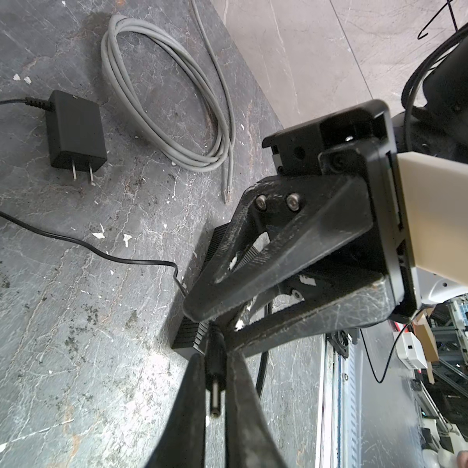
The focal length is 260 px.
First claim: the barrel plug is closer to the camera than the power adapter. Second claim: the power adapter is closer to the camera than the barrel plug. Which should be accepted, the second claim or the first claim? The first claim.
In a mirrored copy of this image, which would be further right, the power adapter or the barrel plug? The power adapter.
Counting pixel columns from the left edge, does the power adapter sit in a higher-numbered column than the barrel plug? No.
Leaving out the nearer of the barrel plug and the power adapter to the camera, is the power adapter the one left? Yes.
